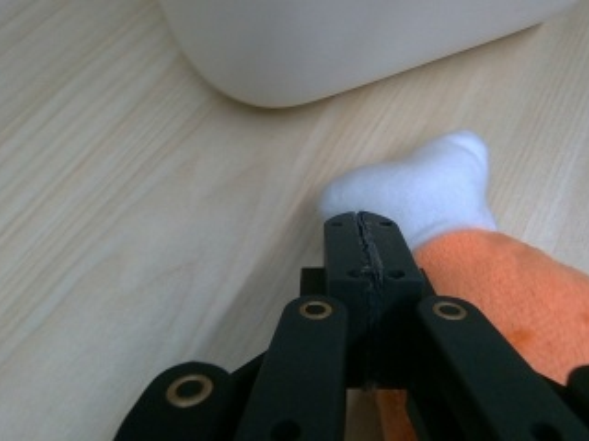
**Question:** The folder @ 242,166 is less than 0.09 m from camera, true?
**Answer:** No folder in view.

**Question:** Find which of the bin @ 346,43 and the spot at pixel 438,340 lies farther from the camera.
**Answer:** The bin @ 346,43.

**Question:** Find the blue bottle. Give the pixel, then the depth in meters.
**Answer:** Can't see any blue bottle.

